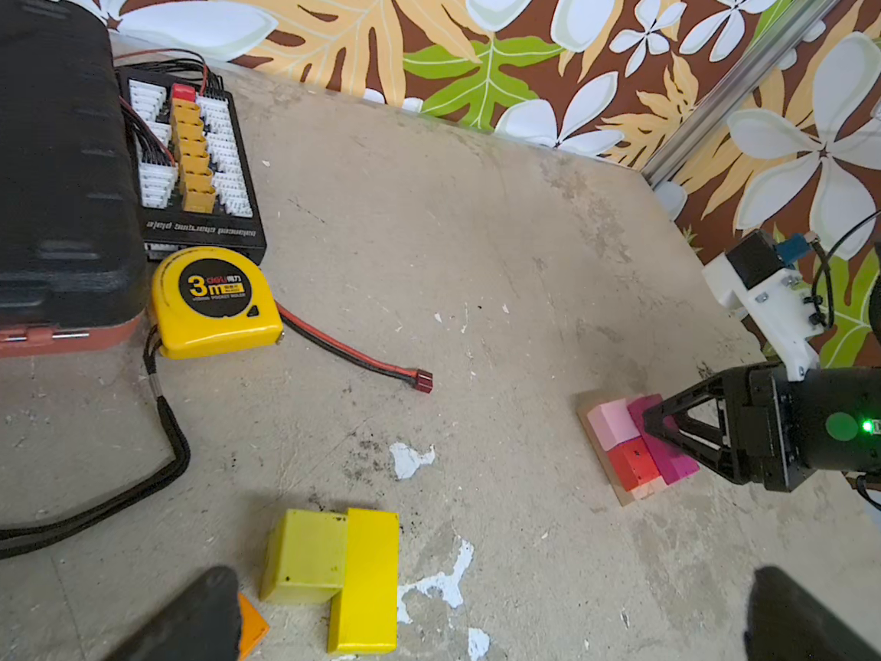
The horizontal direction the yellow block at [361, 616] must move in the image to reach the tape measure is left.
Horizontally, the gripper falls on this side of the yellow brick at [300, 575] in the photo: right
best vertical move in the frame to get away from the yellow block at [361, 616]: up
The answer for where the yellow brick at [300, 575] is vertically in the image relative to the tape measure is down.
